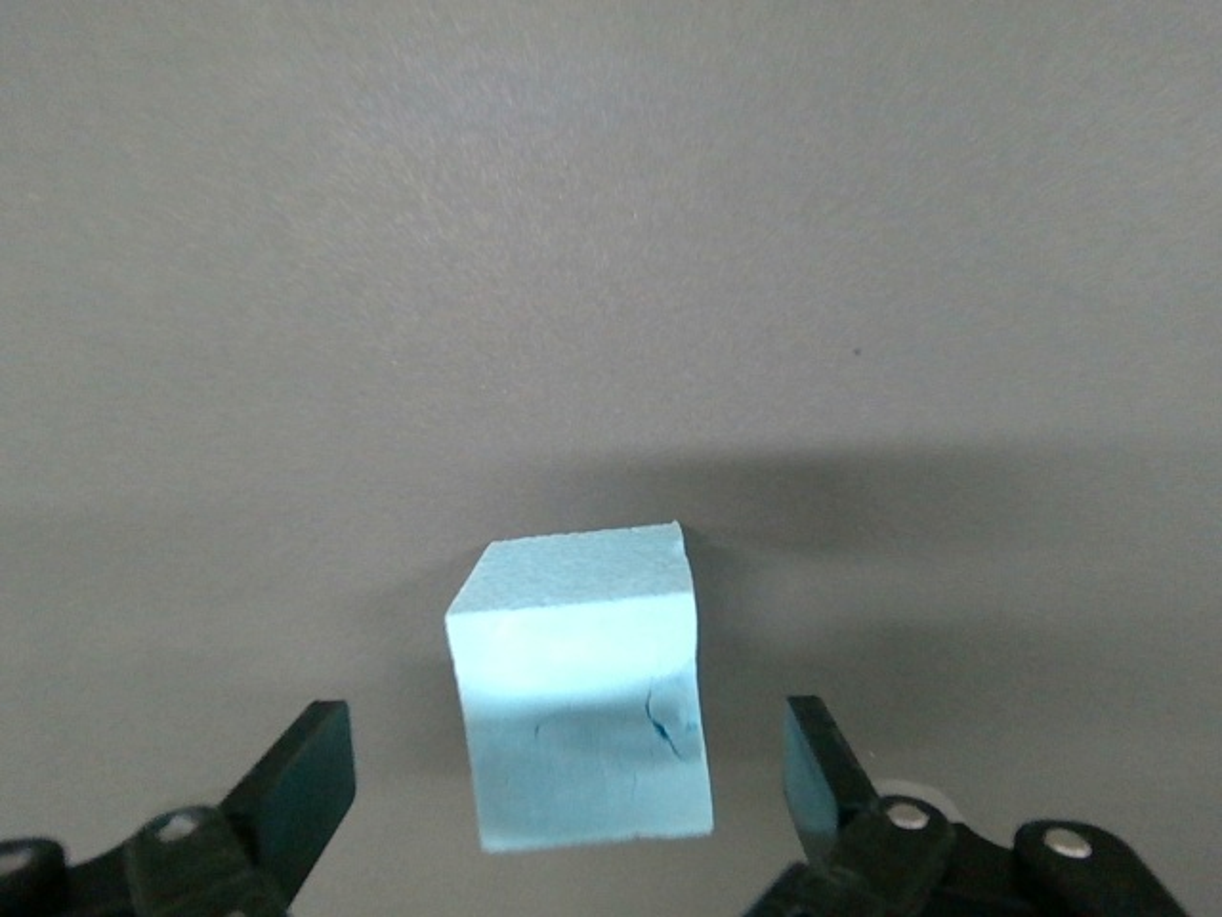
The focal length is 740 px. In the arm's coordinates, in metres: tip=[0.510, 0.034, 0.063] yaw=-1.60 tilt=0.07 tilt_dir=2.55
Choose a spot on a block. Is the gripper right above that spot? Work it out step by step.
Block: pixel (569, 629)
Spot straight below the gripper: (571, 740)
Offset right in the image: about 0.000 m
Offset up in the image: about 0.026 m
Image right, in the arm's axes = (cos(yaw), sin(yaw)) = (cos(-1.60), sin(-1.60)) = (-0.029, -1.000)
Image up, in the arm's axes = (-sin(yaw), cos(yaw)) = (1.000, -0.029)
Move = offset right * image right + offset up * image up = 0.000 * (-0.029, -1.000) + 0.026 * (1.000, -0.029) = (0.026, -0.001) m
Target = tip + move = (0.510, 0.034) + (0.026, -0.001) = (0.536, 0.033) m
Distance to move = sqrt(0.026^2 + (-0.001)^2) = 0.026 m
Lined up (within 0.02 m)? 0.026 >= 0.02, so no
